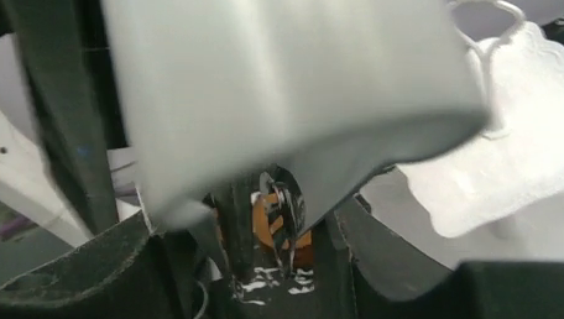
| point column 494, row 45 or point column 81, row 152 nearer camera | Point column 81, row 152 |
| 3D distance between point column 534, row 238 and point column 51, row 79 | 390 mm |
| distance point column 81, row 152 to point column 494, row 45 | 330 mm |
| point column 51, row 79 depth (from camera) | 167 mm |
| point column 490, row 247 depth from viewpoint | 434 mm |
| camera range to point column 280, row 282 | 635 mm |
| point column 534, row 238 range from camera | 431 mm |
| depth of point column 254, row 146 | 87 mm |
